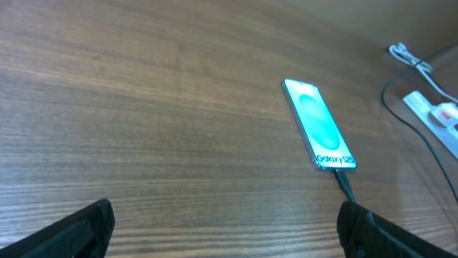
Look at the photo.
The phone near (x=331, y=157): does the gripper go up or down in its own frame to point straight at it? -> Down.
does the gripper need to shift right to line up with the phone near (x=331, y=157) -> yes
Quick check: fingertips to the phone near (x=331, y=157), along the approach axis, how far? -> About 6.7in.
